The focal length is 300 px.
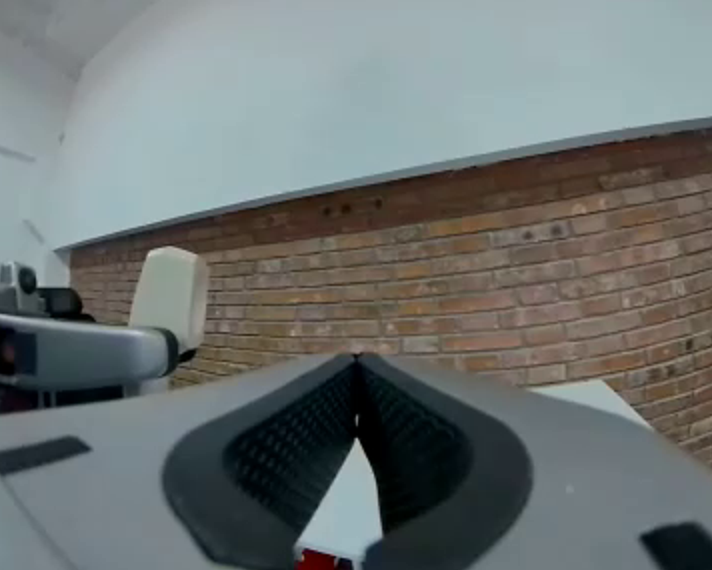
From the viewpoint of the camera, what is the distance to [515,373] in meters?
0.836

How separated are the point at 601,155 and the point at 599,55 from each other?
0.977ft

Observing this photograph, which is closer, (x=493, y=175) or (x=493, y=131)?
(x=493, y=131)

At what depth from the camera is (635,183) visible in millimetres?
660

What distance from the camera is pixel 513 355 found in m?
0.836

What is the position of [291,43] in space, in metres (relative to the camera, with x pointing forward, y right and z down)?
(0.913, -0.265, -0.917)

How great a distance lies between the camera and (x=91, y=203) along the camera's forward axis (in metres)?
1.508

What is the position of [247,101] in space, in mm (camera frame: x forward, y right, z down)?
(995, -438, -697)

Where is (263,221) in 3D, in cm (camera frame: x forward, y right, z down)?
(114.4, -36.8, -24.2)

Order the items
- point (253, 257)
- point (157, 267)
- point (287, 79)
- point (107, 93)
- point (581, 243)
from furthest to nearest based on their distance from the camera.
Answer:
point (107, 93) > point (253, 257) > point (287, 79) > point (581, 243) > point (157, 267)

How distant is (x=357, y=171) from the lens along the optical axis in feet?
2.757

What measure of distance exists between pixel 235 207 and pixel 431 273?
0.736 metres

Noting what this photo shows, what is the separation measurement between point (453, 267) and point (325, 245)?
0.439m

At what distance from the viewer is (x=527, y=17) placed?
60.1 centimetres

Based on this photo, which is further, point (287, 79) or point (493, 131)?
point (287, 79)

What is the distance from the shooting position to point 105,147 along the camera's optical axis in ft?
4.790

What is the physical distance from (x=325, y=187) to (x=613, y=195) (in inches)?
34.70

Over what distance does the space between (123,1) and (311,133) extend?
7.401 feet

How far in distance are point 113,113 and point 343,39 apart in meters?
1.687

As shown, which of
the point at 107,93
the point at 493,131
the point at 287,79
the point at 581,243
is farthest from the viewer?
the point at 107,93

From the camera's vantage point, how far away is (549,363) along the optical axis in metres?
0.798

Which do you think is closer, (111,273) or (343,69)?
(343,69)

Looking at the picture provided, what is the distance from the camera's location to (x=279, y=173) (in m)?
0.945
